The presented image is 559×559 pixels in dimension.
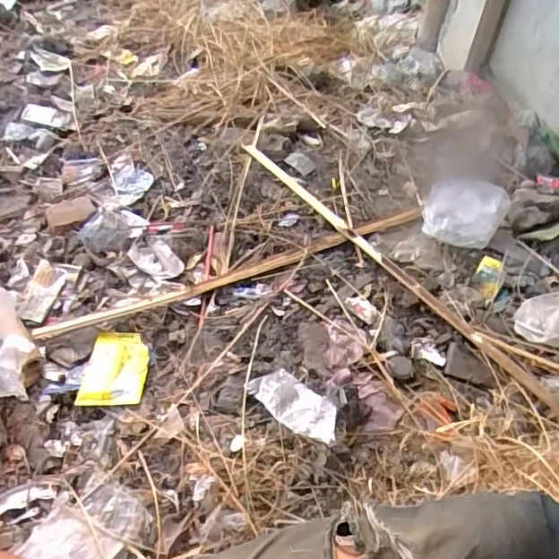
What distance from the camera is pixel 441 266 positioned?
1039mm

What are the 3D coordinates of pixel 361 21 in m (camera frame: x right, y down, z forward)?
(0.253, -0.798, 1.623)

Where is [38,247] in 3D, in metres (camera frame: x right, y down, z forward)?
(-0.475, -0.063, 1.039)

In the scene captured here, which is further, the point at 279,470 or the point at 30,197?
the point at 30,197

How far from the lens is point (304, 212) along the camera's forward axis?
1.109 meters

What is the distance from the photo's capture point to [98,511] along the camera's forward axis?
0.740m

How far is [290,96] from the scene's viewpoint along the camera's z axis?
1344 millimetres

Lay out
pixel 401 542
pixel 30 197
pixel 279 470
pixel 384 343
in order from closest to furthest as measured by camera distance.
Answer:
pixel 401 542 → pixel 279 470 → pixel 384 343 → pixel 30 197

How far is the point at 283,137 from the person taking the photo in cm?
124.5

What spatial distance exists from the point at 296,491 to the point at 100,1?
152.6 cm

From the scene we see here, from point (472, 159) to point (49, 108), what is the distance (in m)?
1.017

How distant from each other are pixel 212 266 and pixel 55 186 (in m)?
0.421

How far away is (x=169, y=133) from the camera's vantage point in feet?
4.106

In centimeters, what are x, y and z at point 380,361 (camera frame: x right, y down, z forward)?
(17.0, 13.8, 88.5)

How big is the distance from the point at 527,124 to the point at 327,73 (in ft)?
1.712

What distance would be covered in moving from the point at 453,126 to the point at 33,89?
42.25 inches

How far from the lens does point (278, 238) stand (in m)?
1.069

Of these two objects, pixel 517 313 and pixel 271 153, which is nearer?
pixel 517 313

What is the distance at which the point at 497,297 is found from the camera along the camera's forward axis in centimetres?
99.1

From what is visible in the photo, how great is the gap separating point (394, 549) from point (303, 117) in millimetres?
1054

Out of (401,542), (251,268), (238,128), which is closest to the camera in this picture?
(401,542)

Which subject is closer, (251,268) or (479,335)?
(479,335)

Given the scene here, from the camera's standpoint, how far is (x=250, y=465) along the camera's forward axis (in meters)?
0.772
